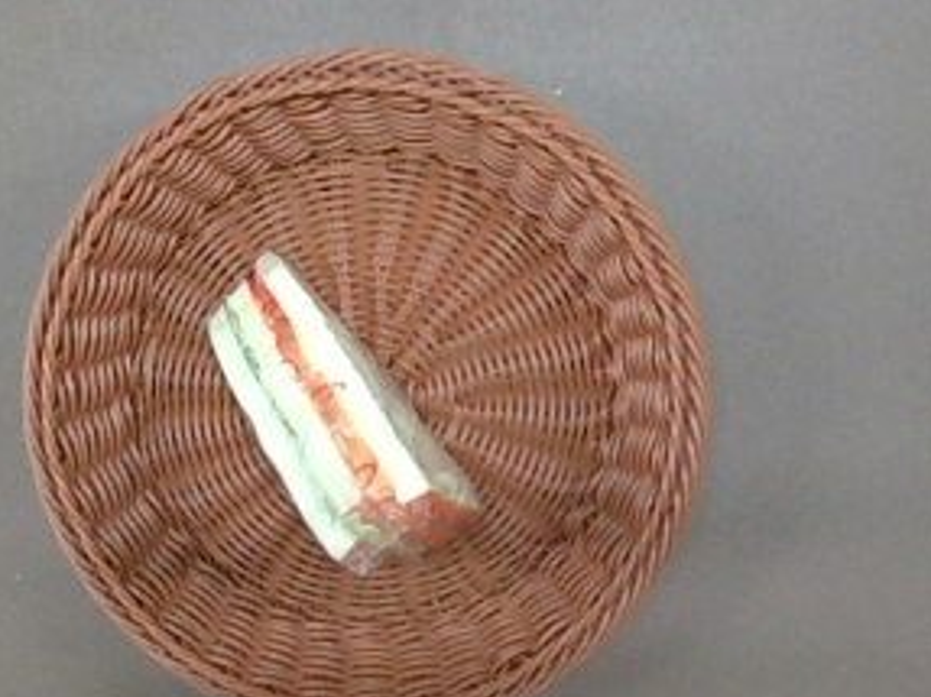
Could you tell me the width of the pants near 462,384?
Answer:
I can't find the pants in this picture.
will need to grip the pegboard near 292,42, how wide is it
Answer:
I don't see the pegboard anywhere in the frame.
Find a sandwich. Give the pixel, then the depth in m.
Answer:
332,413, 0.495 m
